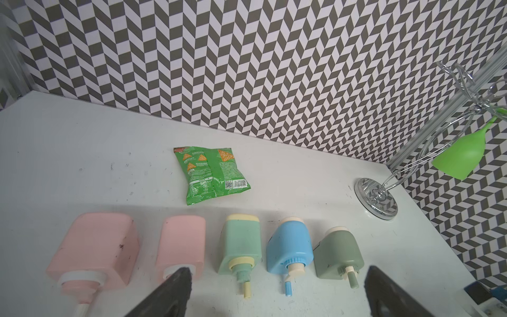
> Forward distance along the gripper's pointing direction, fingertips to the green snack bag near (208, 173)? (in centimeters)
approx. 26 cm
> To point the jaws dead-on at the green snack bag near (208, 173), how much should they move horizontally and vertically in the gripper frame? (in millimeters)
left: 121 mm, down: 82 mm
